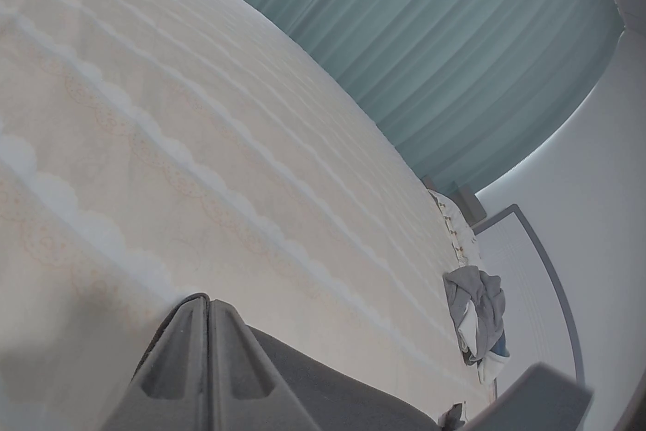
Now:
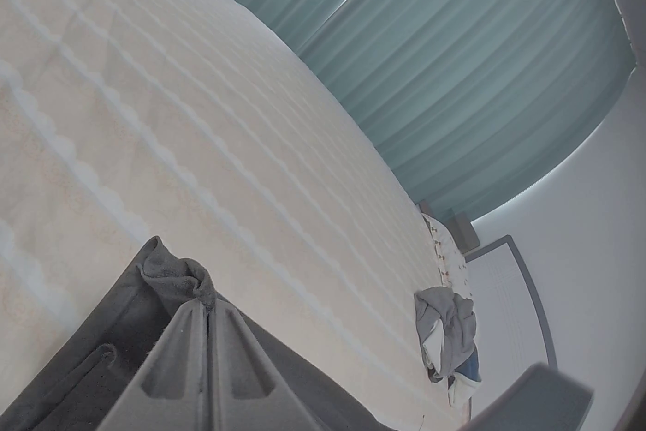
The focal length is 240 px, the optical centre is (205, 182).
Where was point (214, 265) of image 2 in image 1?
[269, 305]
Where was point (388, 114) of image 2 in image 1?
[386, 90]
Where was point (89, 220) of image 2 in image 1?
[67, 275]
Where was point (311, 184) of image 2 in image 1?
[342, 171]
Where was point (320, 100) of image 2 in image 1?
[321, 79]
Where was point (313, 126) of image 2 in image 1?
[324, 105]
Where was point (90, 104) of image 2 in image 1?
[58, 85]
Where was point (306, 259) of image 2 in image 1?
[359, 265]
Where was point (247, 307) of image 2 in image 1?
[315, 350]
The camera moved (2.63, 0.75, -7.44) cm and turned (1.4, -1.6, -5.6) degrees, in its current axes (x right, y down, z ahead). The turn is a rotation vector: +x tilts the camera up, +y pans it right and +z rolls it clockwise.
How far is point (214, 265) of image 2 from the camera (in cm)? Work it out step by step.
Match in image 1: (269, 305)
Lens distortion: too large to triangulate
Depth ≈ 20.2 cm
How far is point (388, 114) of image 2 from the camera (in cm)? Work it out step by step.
Match in image 1: (386, 90)
Lens distortion: too large to triangulate
Depth ≈ 119.3 cm
